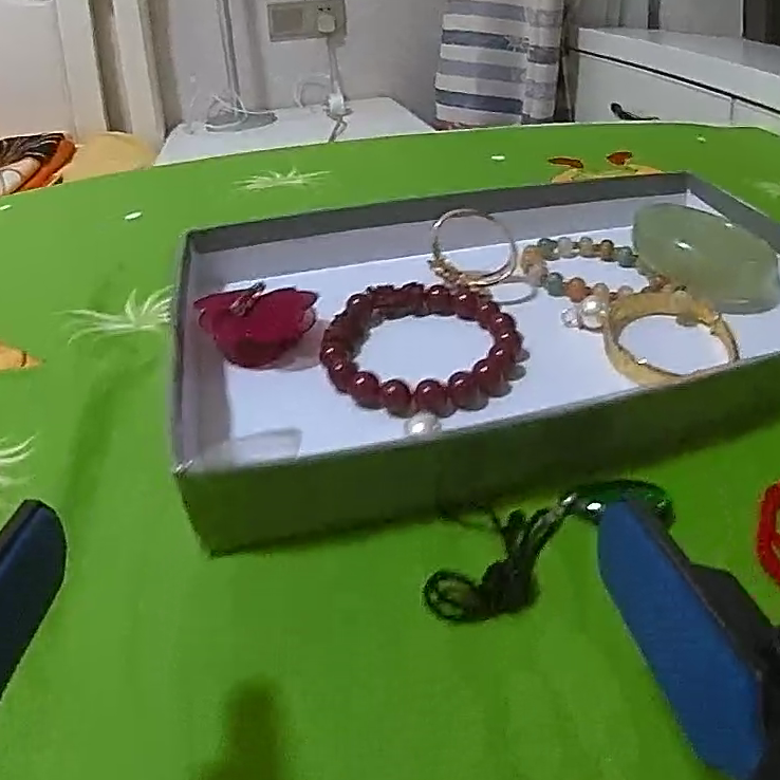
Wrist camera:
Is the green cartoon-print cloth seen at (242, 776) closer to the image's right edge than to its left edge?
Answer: No.
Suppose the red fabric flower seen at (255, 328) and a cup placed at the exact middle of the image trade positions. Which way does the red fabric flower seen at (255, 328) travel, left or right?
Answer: Right.
